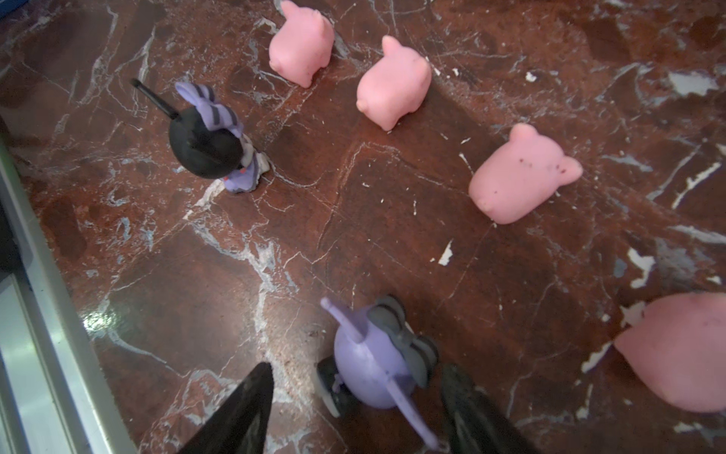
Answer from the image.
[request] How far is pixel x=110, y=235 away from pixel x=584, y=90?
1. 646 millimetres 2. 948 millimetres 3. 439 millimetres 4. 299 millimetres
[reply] 4.
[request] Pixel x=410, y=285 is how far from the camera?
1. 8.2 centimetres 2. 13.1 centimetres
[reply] 2.
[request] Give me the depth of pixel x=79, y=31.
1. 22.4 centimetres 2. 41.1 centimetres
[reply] 1.
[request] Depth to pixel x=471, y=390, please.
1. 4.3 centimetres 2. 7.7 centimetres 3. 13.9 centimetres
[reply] 2.
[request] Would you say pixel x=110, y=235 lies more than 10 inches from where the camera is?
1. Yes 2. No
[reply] 2.
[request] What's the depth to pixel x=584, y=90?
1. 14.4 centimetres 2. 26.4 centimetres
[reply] 1.
